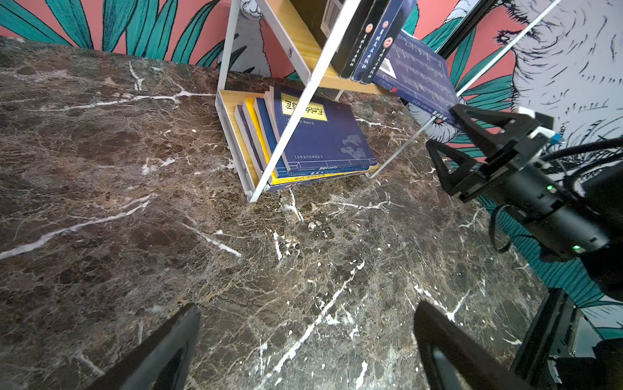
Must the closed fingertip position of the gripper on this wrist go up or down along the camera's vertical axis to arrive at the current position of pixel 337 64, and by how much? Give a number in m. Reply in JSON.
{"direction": "up", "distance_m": 0.158}

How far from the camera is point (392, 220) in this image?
1.495 ft

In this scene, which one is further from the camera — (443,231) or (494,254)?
(494,254)

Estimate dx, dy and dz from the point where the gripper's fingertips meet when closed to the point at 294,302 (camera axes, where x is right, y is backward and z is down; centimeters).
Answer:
(-1.3, -19.4, 8.9)

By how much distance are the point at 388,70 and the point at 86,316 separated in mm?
379

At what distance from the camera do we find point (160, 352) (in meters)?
0.07

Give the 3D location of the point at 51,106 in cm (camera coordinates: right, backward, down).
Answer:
(-33.3, -28.7, -10.0)

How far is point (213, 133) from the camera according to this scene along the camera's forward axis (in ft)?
1.24

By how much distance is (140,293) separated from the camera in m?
0.23

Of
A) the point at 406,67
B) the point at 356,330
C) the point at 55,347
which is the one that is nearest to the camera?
the point at 55,347

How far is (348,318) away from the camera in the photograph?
0.31 meters

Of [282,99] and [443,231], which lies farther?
[443,231]

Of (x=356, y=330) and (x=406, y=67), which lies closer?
(x=406, y=67)

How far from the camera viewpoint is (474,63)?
704mm

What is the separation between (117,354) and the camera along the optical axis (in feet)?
0.65

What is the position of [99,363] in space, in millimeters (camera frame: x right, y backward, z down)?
(-181, -192, 144)

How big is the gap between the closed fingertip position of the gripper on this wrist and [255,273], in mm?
211

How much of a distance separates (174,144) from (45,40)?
25.2 cm

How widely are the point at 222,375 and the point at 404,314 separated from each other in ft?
0.90

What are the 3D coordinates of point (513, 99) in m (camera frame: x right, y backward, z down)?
(0.611, -0.639, -0.243)

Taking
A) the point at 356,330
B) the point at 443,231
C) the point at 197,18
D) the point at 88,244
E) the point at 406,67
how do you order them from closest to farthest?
1. the point at 88,244
2. the point at 406,67
3. the point at 356,330
4. the point at 197,18
5. the point at 443,231

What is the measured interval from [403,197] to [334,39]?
16.70 inches

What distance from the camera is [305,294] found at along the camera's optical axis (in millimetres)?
300

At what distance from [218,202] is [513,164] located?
367 millimetres

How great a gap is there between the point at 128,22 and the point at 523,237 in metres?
1.06

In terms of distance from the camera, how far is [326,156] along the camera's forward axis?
0.34 meters

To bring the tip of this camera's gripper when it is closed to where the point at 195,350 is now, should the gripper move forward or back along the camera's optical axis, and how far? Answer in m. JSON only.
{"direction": "forward", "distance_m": 0.129}
